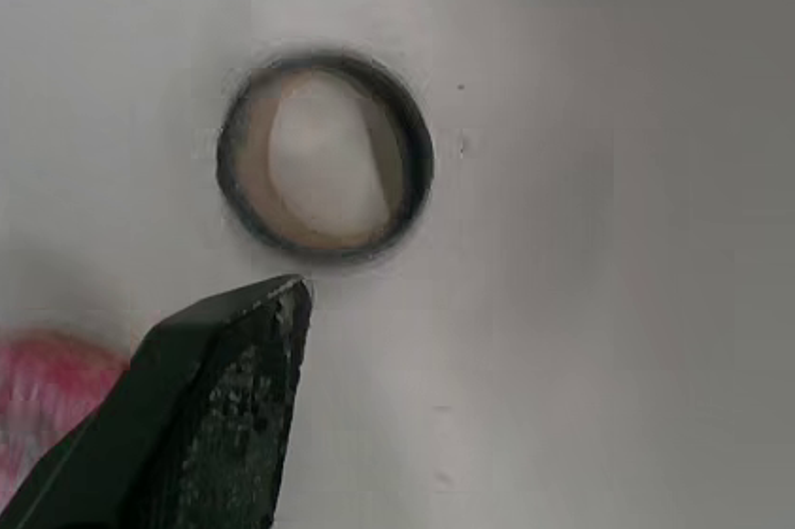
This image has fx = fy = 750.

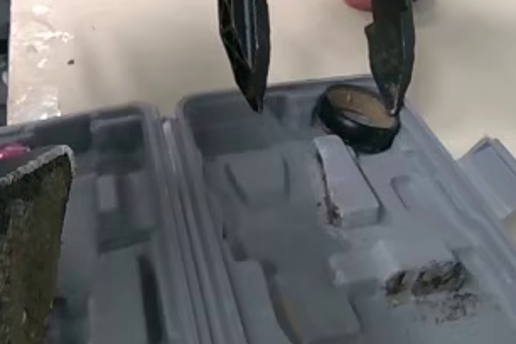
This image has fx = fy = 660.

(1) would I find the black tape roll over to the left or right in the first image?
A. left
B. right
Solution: A.
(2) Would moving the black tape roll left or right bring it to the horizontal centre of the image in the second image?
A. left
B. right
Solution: A.
